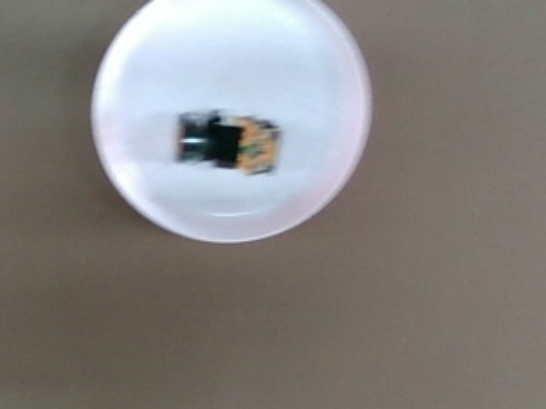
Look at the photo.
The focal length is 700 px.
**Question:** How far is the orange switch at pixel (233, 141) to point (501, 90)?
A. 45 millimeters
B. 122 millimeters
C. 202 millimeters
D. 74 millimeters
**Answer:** C.

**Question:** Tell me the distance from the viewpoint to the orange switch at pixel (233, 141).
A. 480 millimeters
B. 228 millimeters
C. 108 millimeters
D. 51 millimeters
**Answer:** A.

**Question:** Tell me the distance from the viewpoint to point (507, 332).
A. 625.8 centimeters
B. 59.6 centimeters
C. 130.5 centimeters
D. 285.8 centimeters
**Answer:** B.

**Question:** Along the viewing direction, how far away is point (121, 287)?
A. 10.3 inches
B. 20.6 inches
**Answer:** B.

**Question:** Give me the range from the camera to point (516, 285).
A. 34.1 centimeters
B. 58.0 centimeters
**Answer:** B.

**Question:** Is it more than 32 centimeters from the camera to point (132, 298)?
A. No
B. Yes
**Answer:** B.

